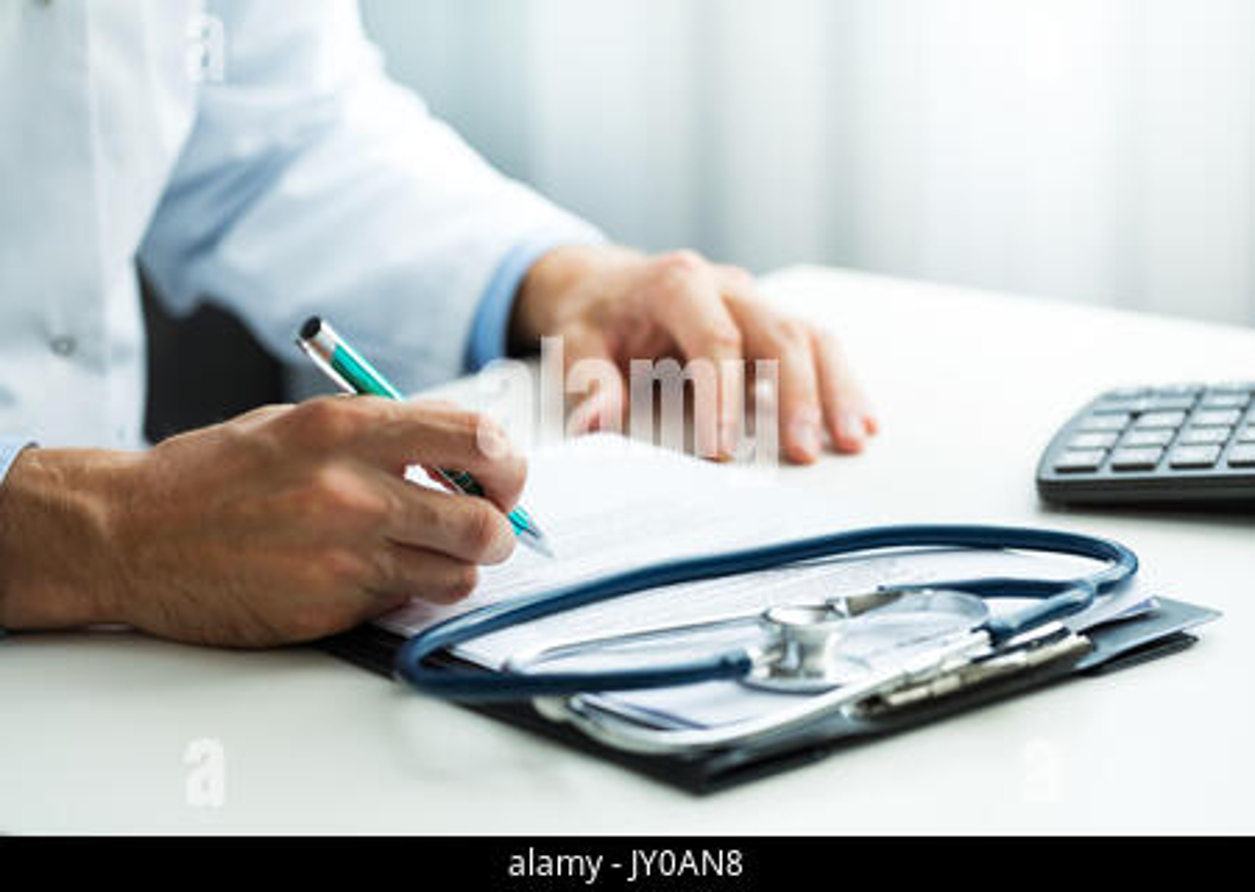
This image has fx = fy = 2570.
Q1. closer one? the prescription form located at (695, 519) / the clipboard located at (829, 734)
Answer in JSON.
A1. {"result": "clipboard"}

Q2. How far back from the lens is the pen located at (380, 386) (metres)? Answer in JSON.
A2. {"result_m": 0.905}

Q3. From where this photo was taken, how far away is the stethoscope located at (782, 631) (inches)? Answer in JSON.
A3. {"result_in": 31.8}

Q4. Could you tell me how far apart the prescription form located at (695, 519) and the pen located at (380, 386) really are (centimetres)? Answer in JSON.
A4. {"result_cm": 13.7}

